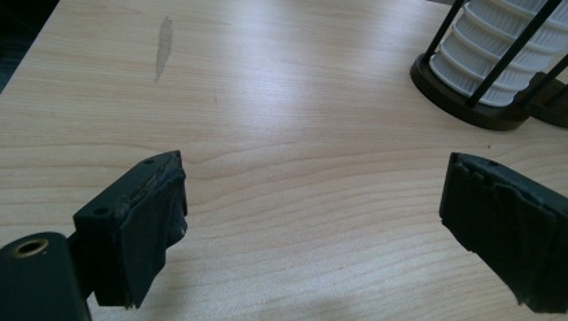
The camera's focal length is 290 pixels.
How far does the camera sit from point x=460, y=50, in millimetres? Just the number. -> 233
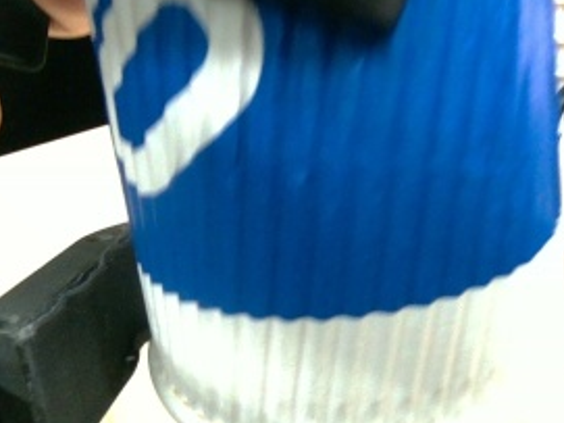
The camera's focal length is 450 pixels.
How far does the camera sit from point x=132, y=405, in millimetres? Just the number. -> 203
